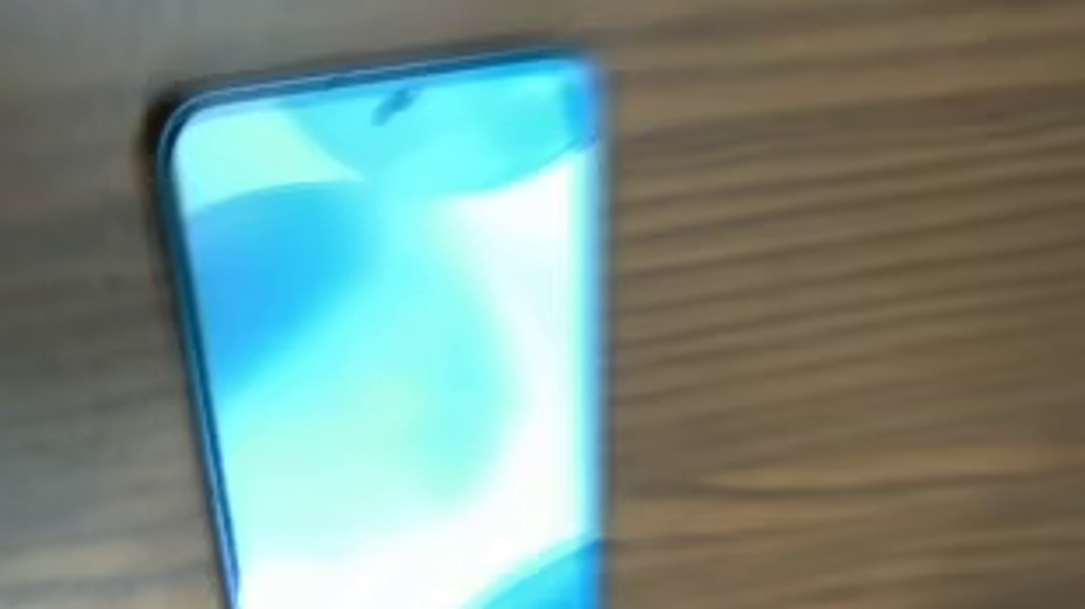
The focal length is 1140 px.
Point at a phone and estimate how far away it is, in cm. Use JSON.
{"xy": [379, 197], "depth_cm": 18.8}
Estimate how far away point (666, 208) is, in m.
0.227
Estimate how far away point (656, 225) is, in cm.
22.8
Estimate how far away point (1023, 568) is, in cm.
33.9
